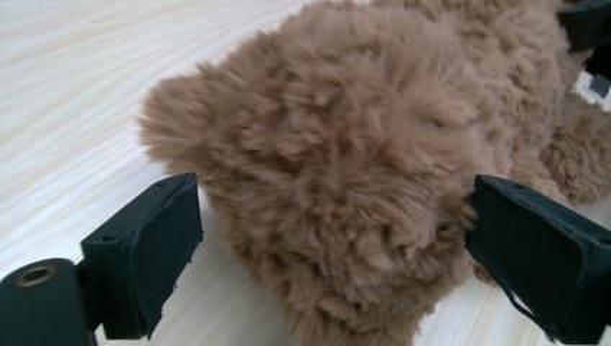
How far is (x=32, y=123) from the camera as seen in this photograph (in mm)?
191

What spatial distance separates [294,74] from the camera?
94mm

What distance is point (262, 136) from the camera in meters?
0.096

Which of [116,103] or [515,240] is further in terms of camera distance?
[116,103]

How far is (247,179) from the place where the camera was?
102 millimetres

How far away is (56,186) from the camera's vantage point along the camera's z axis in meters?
0.174

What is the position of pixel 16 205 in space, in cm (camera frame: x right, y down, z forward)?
(-15.3, 1.7, 16.4)

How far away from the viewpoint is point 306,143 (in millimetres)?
92

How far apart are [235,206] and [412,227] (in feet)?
0.189

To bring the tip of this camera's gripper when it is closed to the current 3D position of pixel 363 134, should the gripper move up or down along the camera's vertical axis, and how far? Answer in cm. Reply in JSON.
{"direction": "up", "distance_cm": 1.9}

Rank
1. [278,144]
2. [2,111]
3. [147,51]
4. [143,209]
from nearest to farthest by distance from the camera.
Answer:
[143,209] → [278,144] → [2,111] → [147,51]

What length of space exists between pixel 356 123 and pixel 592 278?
2.42 inches

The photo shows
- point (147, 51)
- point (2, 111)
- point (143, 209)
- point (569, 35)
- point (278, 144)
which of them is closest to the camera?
point (143, 209)

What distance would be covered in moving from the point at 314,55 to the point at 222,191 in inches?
2.16

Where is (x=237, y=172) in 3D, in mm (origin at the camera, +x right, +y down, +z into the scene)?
(-23, 0, 103)

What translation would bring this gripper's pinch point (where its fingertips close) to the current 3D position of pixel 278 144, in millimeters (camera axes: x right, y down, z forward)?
(-18, -16, -20)

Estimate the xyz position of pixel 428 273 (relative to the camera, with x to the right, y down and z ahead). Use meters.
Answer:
(0.037, 0.030, 0.095)

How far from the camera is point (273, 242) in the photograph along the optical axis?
0.102 meters

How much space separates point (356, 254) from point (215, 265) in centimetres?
10.5

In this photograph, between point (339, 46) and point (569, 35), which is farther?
point (569, 35)

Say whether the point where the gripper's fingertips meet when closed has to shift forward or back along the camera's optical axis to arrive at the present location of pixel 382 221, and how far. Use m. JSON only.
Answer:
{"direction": "back", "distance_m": 0.025}

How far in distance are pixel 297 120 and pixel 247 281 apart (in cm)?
11.2

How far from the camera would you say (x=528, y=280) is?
70 millimetres

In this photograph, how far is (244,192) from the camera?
103 mm

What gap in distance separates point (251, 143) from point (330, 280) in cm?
4.9

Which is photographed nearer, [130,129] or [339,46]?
[339,46]

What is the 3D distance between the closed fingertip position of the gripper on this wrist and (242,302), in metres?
0.090
